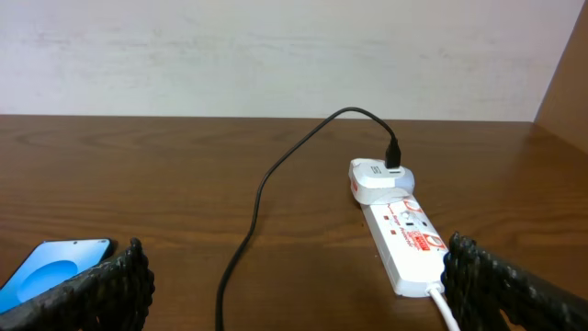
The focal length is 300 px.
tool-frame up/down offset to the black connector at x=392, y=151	Down by 0.059 metres.
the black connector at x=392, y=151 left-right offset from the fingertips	Right by 0.116 metres.
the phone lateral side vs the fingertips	Left.
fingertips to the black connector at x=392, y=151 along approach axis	0.250 metres.
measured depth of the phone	0.291 metres.
